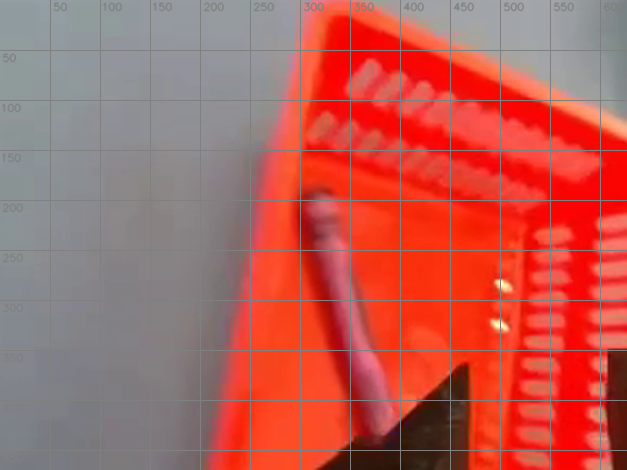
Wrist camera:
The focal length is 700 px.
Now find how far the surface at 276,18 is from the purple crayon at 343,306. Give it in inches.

3

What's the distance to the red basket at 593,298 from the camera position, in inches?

8

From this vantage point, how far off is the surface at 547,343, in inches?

8

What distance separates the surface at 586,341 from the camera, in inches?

8

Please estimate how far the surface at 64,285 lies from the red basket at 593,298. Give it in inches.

5

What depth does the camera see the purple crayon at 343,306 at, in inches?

7

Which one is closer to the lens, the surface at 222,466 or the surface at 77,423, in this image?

surface at 222,466

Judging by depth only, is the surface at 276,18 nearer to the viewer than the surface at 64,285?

No

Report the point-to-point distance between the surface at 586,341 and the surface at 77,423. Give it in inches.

5

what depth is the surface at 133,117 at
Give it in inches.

7

